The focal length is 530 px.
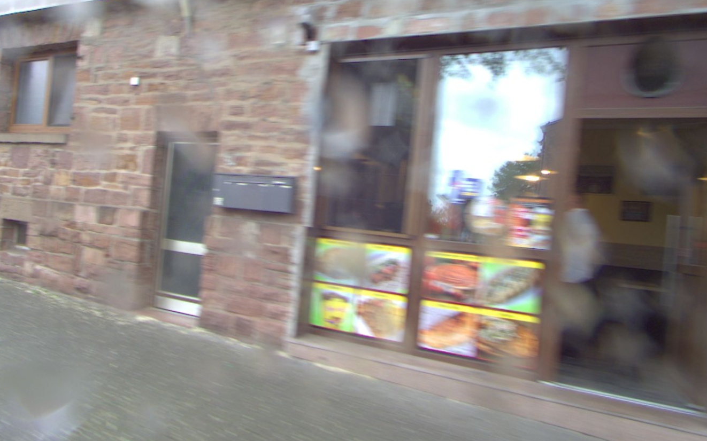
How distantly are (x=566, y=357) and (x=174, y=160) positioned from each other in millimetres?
4929

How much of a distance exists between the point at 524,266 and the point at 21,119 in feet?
24.2

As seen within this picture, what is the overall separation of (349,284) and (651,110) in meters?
2.88

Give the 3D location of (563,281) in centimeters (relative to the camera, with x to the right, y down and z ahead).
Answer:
(170, 48, 454)

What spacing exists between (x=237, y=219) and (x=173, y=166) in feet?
4.38

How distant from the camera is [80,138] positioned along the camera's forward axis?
648 cm

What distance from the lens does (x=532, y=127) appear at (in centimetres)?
1029

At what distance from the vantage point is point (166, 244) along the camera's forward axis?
6208 mm

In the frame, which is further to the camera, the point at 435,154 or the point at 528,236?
the point at 435,154

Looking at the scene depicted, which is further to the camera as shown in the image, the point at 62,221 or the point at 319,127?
the point at 62,221

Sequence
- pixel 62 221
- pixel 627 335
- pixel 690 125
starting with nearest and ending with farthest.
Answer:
pixel 690 125 → pixel 62 221 → pixel 627 335

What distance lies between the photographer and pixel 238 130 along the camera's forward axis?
18.2 ft

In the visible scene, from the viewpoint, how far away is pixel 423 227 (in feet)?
16.3

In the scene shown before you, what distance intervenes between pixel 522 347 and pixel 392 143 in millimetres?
2072

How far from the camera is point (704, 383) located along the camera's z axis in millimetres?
4288

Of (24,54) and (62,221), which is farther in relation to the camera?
(24,54)

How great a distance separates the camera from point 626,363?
19.6ft

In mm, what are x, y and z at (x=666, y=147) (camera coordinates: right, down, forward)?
(5270, -1192, 9606)

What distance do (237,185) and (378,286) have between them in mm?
1730

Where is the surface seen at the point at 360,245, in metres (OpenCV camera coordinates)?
(0.06, 0.24, 5.23)

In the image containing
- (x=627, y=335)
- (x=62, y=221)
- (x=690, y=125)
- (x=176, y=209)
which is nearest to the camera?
(x=690, y=125)

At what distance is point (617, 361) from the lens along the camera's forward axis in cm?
602

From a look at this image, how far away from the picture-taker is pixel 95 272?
6118mm
